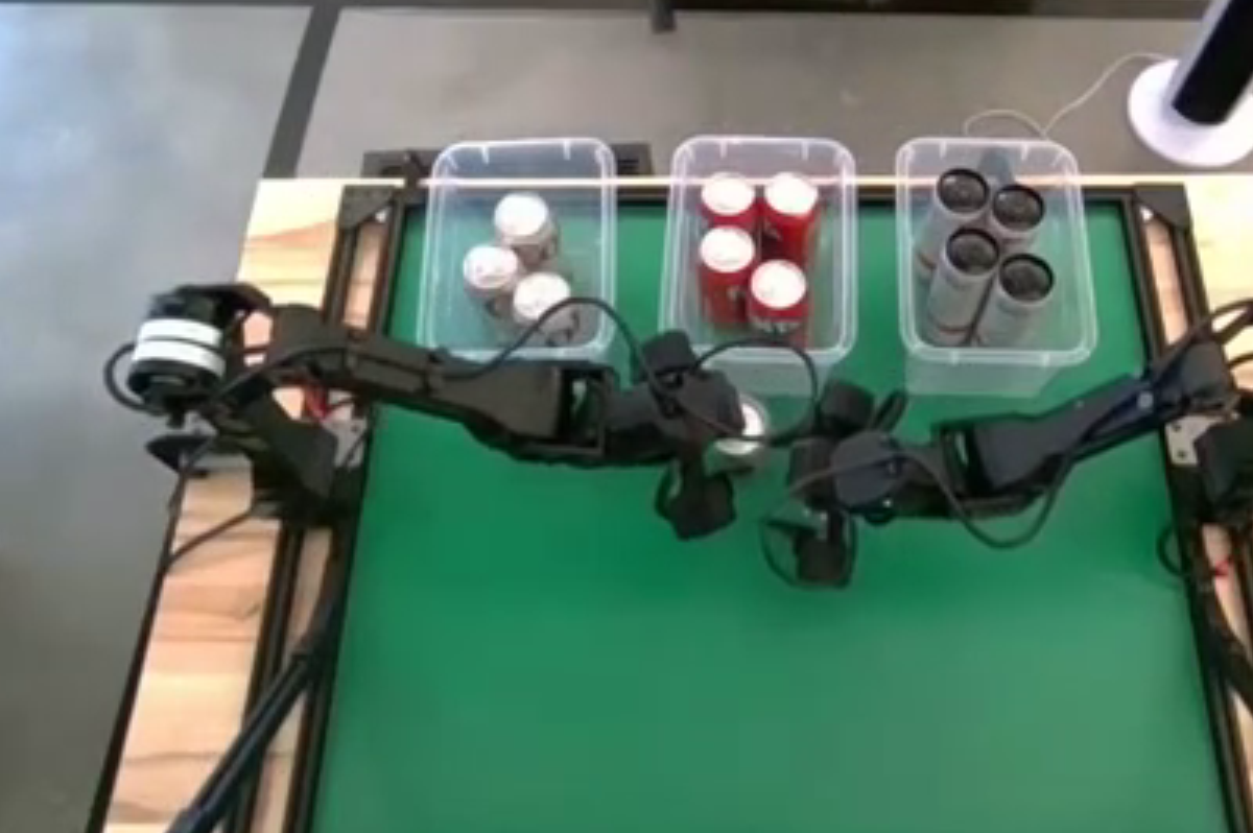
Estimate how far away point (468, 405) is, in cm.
74.0
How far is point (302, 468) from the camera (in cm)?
89.7
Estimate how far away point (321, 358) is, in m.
0.68
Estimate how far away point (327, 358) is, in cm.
68.5
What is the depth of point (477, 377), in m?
0.75
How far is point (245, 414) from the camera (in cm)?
77.2
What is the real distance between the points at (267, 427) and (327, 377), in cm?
17.5
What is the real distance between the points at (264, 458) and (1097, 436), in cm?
68.6
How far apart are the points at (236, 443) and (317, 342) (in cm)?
20.6
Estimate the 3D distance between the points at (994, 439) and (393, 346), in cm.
46.9
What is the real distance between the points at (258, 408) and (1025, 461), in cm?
60.9
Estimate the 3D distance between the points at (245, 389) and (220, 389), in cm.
1.6
